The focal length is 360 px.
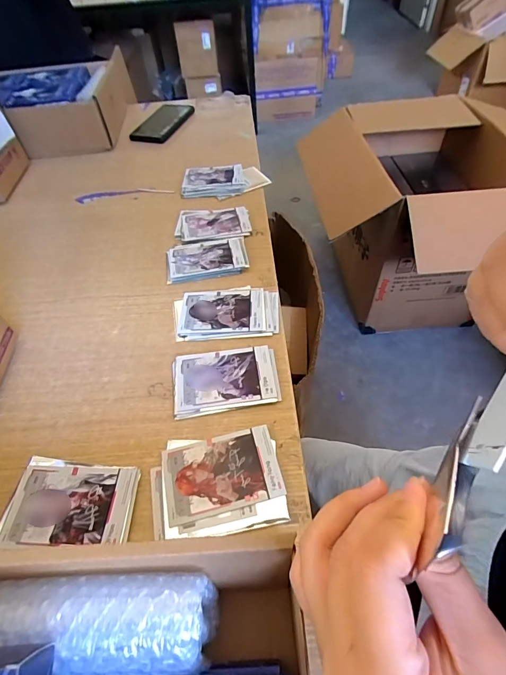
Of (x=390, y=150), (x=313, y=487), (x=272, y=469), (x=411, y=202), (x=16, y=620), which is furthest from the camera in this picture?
(x=390, y=150)

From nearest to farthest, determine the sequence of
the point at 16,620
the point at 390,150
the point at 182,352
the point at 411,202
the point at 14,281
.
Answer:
the point at 16,620, the point at 182,352, the point at 14,281, the point at 411,202, the point at 390,150

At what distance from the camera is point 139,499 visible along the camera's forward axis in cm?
30.5

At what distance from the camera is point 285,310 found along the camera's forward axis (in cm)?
80.2

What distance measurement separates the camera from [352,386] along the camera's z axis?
119.7cm

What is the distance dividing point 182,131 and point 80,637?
845 mm

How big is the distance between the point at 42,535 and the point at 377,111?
1.447 metres

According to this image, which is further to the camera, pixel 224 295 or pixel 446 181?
pixel 446 181

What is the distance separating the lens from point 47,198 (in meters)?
0.634

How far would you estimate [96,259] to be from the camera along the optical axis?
20.27 inches

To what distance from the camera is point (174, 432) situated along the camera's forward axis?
34.2cm

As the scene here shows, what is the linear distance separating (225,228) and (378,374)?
881mm

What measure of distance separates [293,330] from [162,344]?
432mm

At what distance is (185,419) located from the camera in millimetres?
348

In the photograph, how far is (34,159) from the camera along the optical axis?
0.732m

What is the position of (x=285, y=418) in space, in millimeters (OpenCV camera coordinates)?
(31, 79, 346)

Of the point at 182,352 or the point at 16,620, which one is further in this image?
the point at 182,352

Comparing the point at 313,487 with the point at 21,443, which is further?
the point at 313,487

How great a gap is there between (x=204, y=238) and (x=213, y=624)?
444 millimetres

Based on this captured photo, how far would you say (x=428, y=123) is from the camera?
119.6cm

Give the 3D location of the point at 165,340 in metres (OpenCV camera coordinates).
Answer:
(-0.102, 0.003, 0.416)

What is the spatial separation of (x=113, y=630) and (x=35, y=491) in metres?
0.167

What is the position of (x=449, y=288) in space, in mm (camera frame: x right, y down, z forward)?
(645, -159, 1173)
